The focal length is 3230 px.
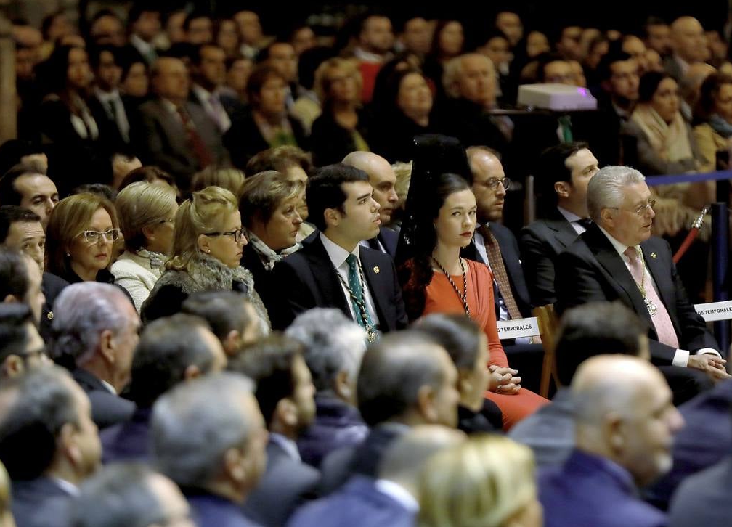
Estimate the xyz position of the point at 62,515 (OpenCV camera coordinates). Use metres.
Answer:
(-0.59, 0.49, 6.27)

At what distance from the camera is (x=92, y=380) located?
8.44 m

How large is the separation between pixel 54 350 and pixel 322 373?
2.99 feet

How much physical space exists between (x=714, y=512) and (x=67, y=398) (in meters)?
1.39

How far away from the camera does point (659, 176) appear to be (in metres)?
17.7

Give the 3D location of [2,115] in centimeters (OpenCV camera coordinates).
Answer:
(-212, -86, 1886)

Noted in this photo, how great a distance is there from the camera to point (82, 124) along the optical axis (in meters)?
18.0

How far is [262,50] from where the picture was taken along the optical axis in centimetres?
2278

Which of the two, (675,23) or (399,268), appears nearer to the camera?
(399,268)

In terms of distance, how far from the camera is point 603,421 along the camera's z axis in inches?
252

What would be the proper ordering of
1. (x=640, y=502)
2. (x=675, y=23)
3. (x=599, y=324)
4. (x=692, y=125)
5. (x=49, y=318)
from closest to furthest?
(x=640, y=502) < (x=599, y=324) < (x=49, y=318) < (x=692, y=125) < (x=675, y=23)

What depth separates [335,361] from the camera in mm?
8102

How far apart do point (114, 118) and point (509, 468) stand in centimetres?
1408

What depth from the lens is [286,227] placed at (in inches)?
465

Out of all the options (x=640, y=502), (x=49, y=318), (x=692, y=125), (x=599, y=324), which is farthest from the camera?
(x=692, y=125)

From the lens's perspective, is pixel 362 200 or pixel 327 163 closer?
pixel 362 200

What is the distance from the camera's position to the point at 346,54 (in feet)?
73.5

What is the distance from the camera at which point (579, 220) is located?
13.1 m

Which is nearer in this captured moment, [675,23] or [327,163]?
[327,163]

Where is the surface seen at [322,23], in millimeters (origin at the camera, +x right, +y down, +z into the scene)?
(-428, -2338, 31438)

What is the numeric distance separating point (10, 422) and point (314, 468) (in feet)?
3.84

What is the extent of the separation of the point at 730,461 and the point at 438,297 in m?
5.65

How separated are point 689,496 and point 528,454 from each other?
2.40 ft
